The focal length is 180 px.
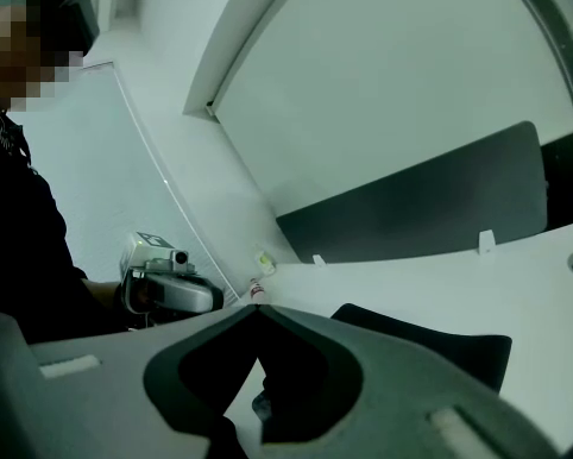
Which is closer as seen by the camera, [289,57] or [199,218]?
[289,57]

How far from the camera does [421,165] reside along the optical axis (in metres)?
0.335

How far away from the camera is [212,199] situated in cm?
83.3

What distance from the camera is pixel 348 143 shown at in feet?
1.875

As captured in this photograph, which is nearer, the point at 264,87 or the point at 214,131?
the point at 264,87

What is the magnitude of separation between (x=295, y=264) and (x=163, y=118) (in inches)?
40.92

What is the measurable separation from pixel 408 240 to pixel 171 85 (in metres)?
1.319

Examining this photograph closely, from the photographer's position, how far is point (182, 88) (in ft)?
2.243

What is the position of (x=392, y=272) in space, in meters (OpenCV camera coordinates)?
(0.299, 0.123, 0.473)

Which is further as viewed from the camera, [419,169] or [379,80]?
[379,80]

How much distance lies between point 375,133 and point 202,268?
2.906 feet

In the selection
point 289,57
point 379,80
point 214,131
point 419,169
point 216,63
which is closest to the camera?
point 419,169

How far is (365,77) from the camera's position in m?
0.421

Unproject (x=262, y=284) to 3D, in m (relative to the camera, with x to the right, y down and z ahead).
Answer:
(-0.112, 0.264, 0.832)

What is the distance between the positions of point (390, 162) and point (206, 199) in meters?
0.789

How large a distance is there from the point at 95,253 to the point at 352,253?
1070 mm

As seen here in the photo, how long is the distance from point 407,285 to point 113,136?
1322 mm

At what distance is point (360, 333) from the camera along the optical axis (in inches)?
2.72

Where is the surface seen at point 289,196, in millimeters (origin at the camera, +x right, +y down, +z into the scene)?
(16, -160, 870)

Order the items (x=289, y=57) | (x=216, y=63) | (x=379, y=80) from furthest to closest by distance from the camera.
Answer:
1. (x=216, y=63)
2. (x=289, y=57)
3. (x=379, y=80)

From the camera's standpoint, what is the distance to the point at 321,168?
68.6 cm

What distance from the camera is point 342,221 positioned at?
553 millimetres

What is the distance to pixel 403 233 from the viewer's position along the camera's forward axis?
44.8cm
